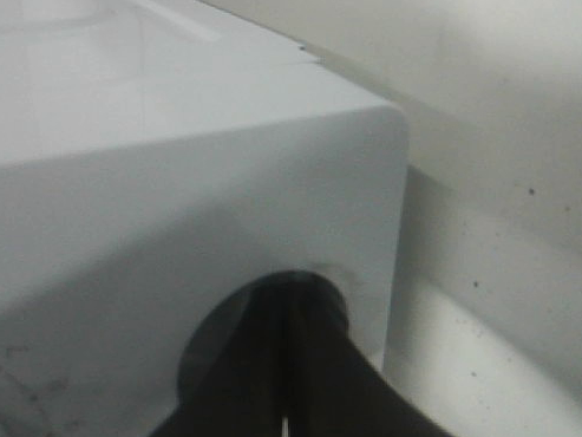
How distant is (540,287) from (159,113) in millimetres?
76

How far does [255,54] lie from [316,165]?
48 millimetres

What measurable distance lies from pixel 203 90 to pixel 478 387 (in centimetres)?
8.6

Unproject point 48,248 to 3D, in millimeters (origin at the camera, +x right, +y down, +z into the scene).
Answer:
(-33, 4, 80)

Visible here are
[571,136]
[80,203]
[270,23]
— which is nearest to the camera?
[80,203]

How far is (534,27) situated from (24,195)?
8.7cm

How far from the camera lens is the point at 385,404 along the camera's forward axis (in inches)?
3.07

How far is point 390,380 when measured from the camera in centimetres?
16.2

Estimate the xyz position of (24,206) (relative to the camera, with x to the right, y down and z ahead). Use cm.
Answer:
(-3.5, -0.2, 7.6)

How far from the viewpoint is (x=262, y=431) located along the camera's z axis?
7.2 centimetres

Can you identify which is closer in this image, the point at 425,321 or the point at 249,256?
the point at 249,256

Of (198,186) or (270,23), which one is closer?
(198,186)

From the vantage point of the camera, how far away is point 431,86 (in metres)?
0.127

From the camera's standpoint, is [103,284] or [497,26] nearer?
[103,284]

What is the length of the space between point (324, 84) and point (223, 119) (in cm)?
2.9

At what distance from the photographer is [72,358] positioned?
89 mm

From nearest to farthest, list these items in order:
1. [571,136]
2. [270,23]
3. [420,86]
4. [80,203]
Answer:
[80,203]
[571,136]
[420,86]
[270,23]

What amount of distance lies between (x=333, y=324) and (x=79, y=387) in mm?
41

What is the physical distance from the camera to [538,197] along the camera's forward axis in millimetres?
109

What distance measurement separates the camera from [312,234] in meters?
0.104

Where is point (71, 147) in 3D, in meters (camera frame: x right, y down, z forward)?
(-0.030, -0.010, 0.080)

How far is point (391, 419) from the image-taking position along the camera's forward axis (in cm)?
7.4

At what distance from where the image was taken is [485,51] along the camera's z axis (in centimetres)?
11.3
